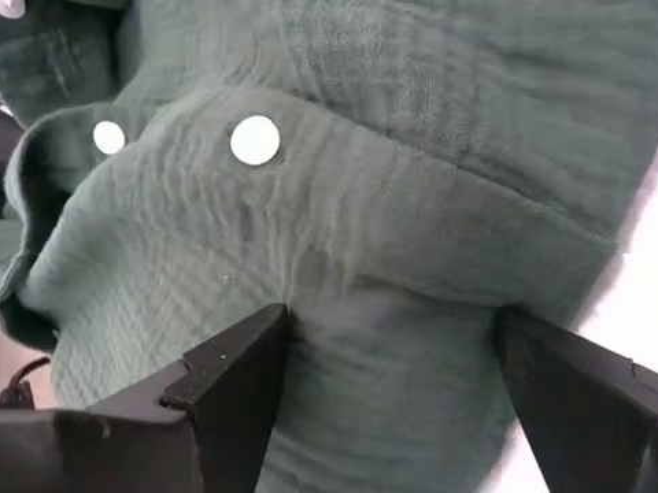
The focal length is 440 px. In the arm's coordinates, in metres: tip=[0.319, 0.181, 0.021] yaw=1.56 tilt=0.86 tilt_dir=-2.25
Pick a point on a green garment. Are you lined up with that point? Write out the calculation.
Green garment: pixel (468, 111)
Spot straight below the gripper: (392, 323)
Error right in the picture ~ 0.024 m
Error up in the picture ~ 0.046 m
Picture right, in the arm's axes = (cos(yaw), sin(yaw)) = (cos(1.56), sin(1.56)) = (0.011, 1.000)
Picture up, in the arm's axes = (-sin(yaw), cos(yaw)) = (-1.000, 0.011)
Move = error right * picture right + error up * picture up = 0.024 * (0.011, 1.000) + 0.046 * (-1.000, 0.011) = (-0.046, 0.025) m
Goal = tip + move = (0.319, 0.181) + (-0.046, 0.025) = (0.273, 0.206) m
Distance to move = sqrt((-0.046)**2 + 0.025**2) = 0.052 m
Lined up (within 0.02 m)? 0.052 >= 0.02, so no
